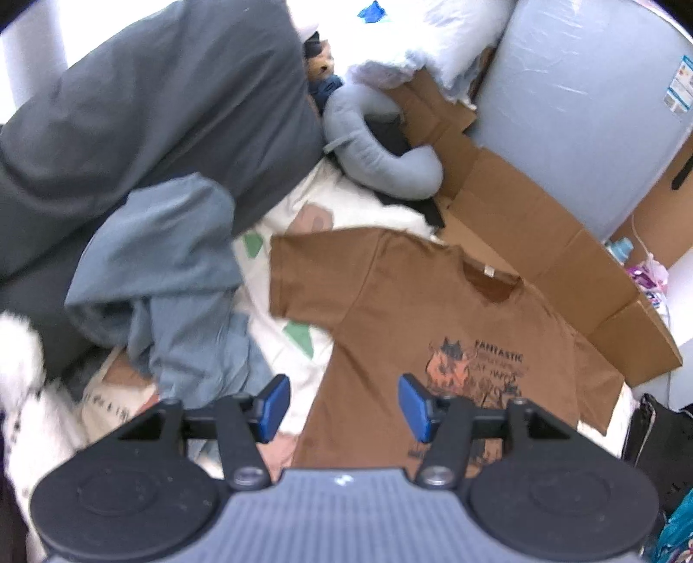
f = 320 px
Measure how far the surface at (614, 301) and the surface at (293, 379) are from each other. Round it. 64 cm.
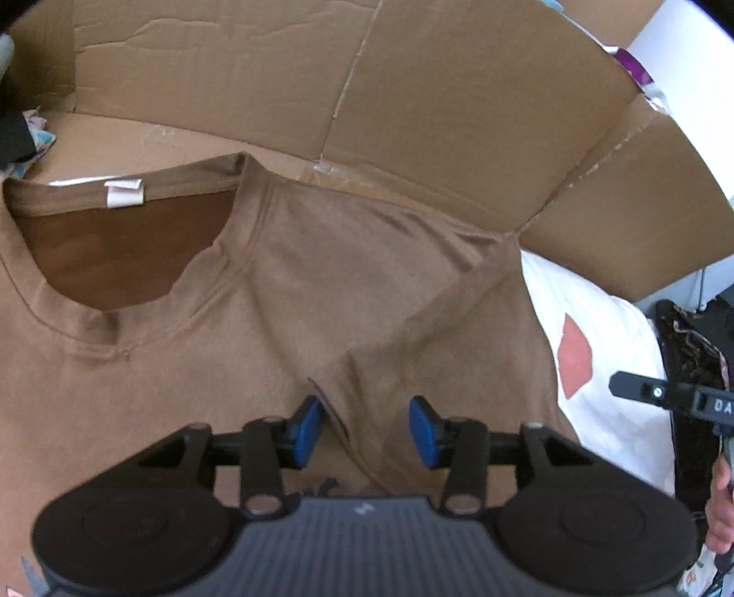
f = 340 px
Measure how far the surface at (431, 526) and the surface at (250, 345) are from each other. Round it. 12 cm.
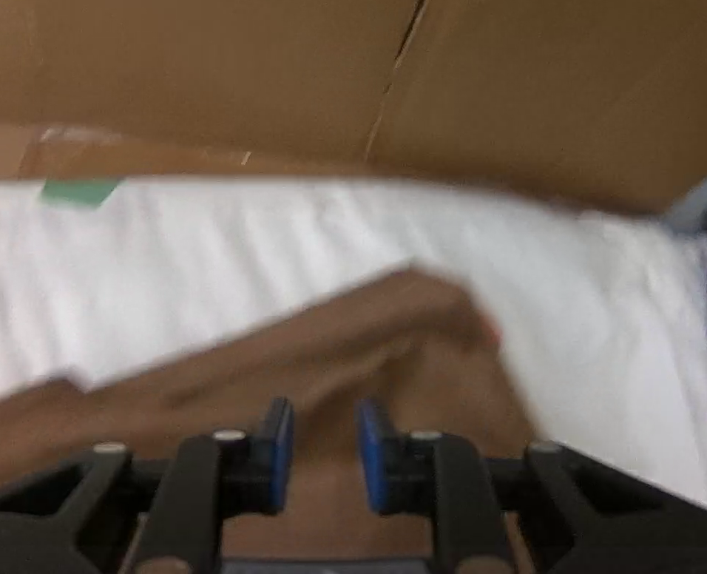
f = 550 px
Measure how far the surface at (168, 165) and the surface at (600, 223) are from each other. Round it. 27 cm.
